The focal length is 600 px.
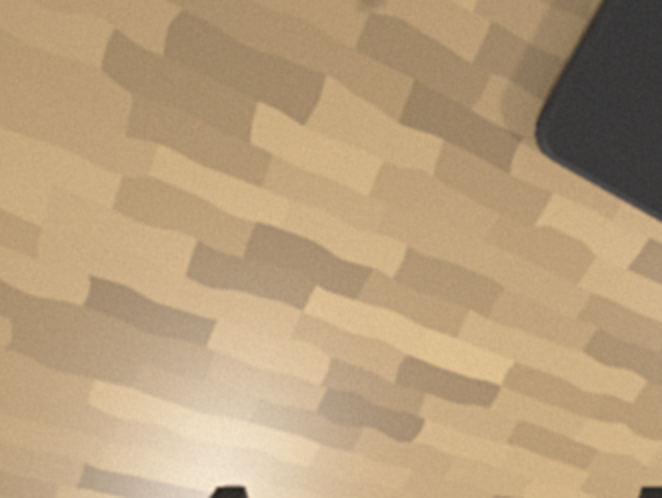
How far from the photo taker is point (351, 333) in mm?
208

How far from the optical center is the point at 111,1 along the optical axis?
176mm

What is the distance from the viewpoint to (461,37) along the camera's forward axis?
0.176 metres

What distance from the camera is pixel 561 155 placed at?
178mm

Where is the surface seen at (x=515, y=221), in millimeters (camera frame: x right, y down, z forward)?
(61, -9, 194)

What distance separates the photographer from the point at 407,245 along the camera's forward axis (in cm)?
19.7

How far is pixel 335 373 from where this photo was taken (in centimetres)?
21.4

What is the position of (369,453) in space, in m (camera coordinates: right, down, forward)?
(0.015, 0.079, 0.226)

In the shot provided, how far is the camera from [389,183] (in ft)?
0.625

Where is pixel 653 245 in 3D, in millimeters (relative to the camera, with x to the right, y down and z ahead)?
(113, -2, 195)

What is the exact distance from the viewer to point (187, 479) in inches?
9.04

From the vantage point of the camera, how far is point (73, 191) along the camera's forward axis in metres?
0.194
